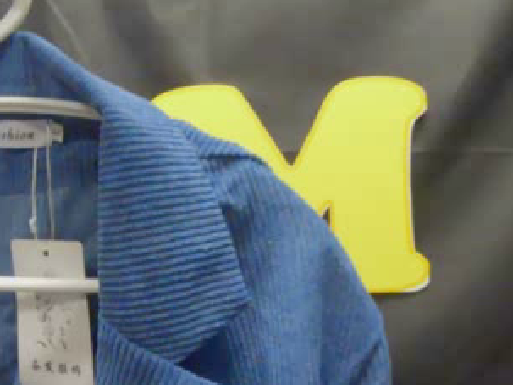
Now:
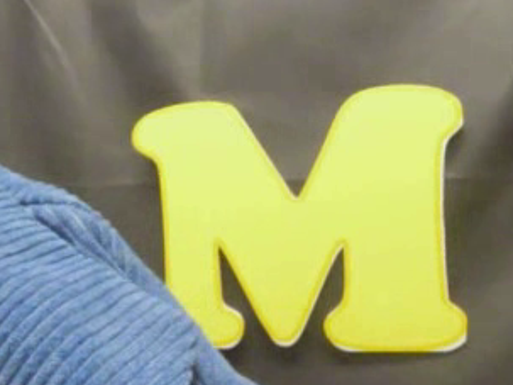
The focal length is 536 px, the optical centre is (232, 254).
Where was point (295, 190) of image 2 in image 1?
[290, 159]
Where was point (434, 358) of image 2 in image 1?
[403, 298]
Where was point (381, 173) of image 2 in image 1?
[361, 147]
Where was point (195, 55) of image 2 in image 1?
[200, 44]
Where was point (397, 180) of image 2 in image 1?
[373, 152]
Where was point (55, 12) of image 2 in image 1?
[67, 0]
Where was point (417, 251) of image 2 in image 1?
[389, 210]
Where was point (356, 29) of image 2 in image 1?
[339, 30]
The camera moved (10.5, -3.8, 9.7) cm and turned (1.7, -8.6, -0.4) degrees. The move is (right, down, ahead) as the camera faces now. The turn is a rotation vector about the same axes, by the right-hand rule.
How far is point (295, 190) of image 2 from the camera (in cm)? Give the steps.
Match in image 1: (290, 159)
Lens distortion: too large to triangulate
Estimated depth ≈ 54.9 cm
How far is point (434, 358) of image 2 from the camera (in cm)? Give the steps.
Match in image 1: (403, 298)
Lens distortion: too large to triangulate
Estimated depth ≈ 51.3 cm
